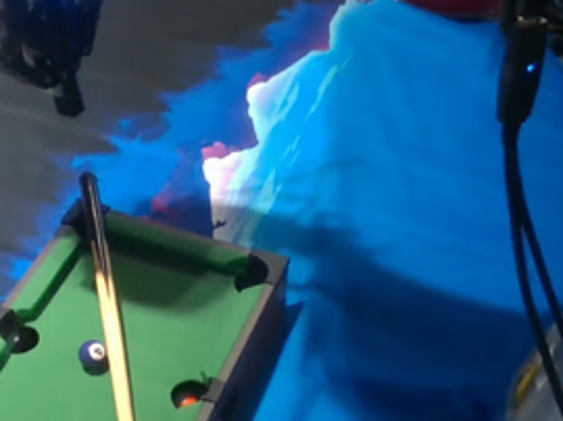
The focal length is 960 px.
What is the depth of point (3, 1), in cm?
73.3
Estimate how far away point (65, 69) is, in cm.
81.2
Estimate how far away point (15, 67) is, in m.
0.754
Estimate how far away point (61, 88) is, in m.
0.810
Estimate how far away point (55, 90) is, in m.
0.807
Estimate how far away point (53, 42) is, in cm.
77.2
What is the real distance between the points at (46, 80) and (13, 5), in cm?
7.0
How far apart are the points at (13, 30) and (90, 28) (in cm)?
8.4
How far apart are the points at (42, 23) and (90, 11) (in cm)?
6.3
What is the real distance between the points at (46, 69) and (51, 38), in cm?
3.3
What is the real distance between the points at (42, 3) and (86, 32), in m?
0.058
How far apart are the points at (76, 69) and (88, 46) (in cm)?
2.3
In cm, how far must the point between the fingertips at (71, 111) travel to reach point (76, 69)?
4.2
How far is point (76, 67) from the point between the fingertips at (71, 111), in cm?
4.4
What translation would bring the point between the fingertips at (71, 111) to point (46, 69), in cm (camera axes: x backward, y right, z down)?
4.5, -1.5, -2.6
